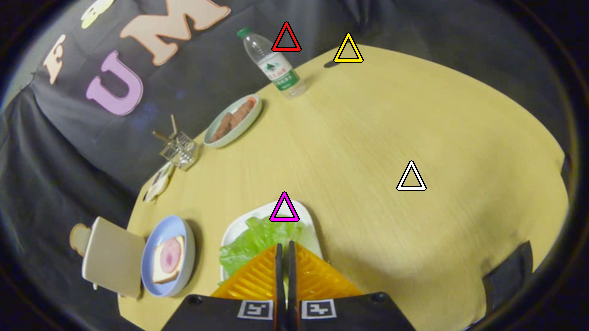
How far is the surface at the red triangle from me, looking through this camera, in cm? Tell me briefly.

About 58.0 cm.

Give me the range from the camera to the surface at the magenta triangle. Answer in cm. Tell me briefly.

Approximately 23.9 cm.

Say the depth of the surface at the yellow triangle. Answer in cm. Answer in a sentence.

I'd estimate 54.7 cm.

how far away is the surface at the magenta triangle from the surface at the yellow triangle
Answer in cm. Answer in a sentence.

I get 63.4 cm.

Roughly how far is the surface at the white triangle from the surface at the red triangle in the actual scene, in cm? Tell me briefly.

Looks like 69.0 cm.

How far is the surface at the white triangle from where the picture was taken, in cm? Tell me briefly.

Somewhere near 19.4 cm.

